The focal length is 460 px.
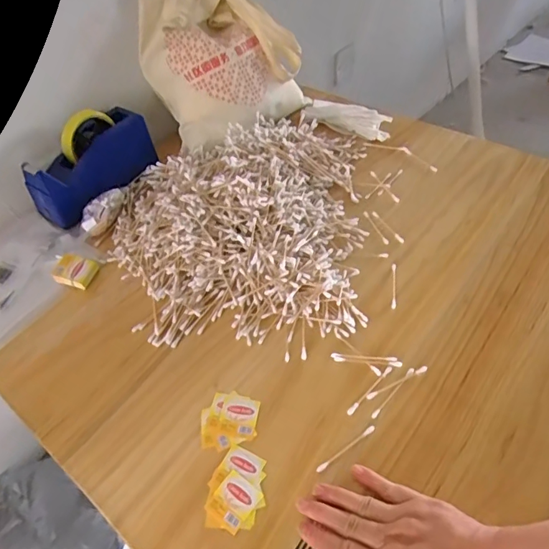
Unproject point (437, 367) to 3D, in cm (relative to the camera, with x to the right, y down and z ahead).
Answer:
(17.9, 10.2, 50.8)

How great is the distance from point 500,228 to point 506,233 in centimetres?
1.2

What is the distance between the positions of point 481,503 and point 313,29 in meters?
1.590

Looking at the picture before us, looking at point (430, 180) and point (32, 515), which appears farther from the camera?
point (32, 515)

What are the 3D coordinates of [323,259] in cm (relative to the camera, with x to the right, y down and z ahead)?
(6.2, -1.9, 59.1)

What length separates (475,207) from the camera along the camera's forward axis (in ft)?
2.221

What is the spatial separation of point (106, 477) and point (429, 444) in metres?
0.322

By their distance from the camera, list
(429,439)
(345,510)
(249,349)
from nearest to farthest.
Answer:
(345,510), (429,439), (249,349)

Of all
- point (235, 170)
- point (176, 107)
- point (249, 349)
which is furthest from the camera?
point (176, 107)

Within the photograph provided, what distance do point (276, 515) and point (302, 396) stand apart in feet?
0.402

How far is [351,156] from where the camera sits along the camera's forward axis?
2.520 feet

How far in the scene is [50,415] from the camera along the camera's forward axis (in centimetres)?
50.8

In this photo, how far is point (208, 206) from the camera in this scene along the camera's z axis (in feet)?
2.119

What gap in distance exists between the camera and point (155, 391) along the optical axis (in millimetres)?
520

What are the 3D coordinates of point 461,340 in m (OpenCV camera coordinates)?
(0.214, 0.075, 0.530)

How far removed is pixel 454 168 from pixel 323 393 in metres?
0.442

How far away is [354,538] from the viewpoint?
0.388 m

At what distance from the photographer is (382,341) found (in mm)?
534

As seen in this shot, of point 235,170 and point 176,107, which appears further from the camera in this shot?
point 176,107

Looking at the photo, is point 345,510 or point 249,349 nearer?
point 345,510

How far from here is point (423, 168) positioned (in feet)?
2.448

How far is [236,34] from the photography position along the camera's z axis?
2.500ft

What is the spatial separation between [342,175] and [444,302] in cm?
27.4
